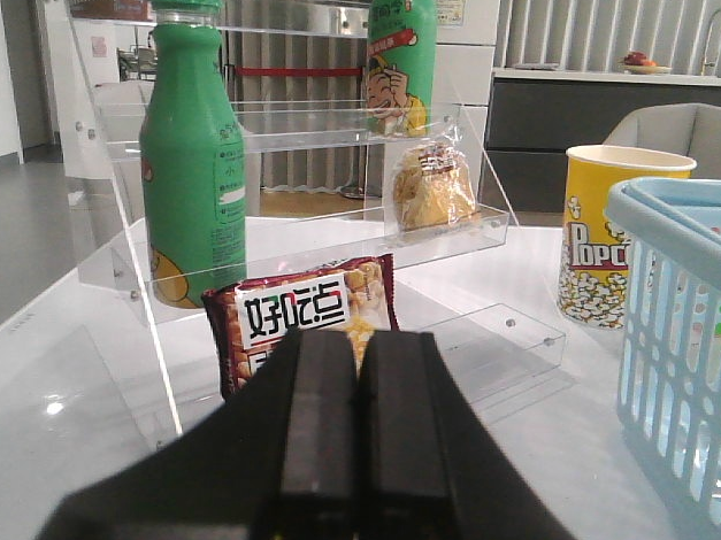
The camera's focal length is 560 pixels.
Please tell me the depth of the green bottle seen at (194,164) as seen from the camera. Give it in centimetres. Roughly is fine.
35 centimetres

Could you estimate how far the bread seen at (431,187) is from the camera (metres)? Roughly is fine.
0.50 metres

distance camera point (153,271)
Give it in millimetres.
383 millimetres

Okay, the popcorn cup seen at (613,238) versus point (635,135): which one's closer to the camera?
The popcorn cup seen at (613,238)

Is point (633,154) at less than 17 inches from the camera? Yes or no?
No

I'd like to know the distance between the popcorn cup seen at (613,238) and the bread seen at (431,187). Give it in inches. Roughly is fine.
8 inches

